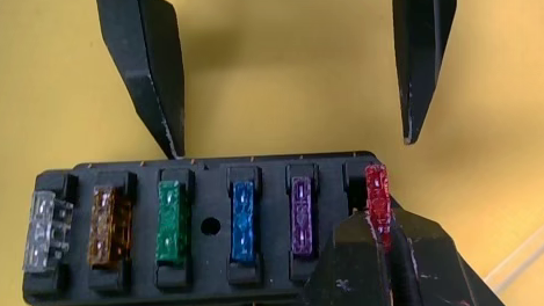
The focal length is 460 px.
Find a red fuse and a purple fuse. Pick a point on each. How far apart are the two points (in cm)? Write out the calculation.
Red fuse: at (377, 180), depth ≈ 10.4 cm
Purple fuse: at (302, 227), depth ≈ 10.9 cm
Offset in the image plane ≈ 2.1 cm
Depth offset = 10.9 - 10.4 = 0.5 cm
Total distance = √(offset in the image plane² + depth offset²) = √(2.1² + 0.5²) = 2.2 cm
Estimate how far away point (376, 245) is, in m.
0.078
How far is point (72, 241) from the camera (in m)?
0.111
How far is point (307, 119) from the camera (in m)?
0.154
